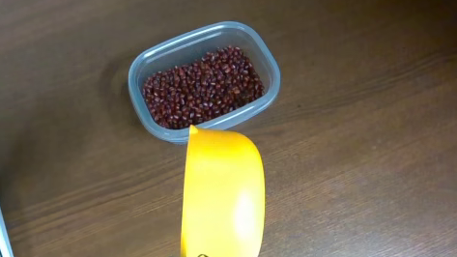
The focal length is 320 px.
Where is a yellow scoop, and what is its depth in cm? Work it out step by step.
Location: (223, 209)
Edges: (184, 201), (264, 206)
Apparent span = sqrt((264 - 184)^2 + (206 - 201)^2) = 80 px
Physical span: about 2.6 cm
Depth = focal length * physical span / apparent span = 320 * 2.6 / 80 = 10.4 cm
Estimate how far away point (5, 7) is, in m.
0.473
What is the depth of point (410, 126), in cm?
40.0
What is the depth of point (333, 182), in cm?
38.0
